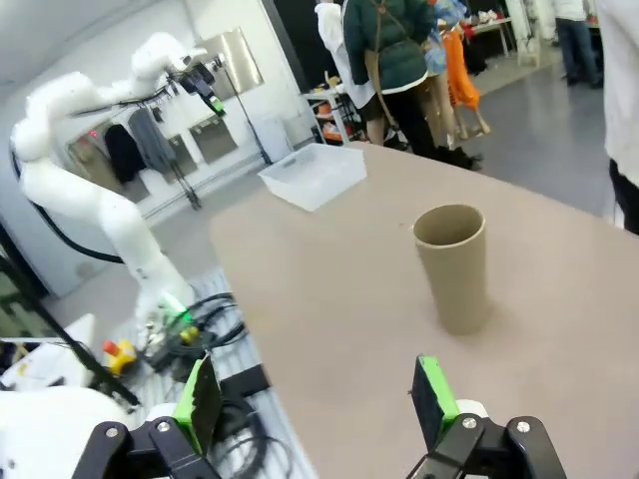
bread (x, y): can't see any bread
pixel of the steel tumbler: not in view
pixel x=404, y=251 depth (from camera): 641 millimetres
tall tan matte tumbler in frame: YES
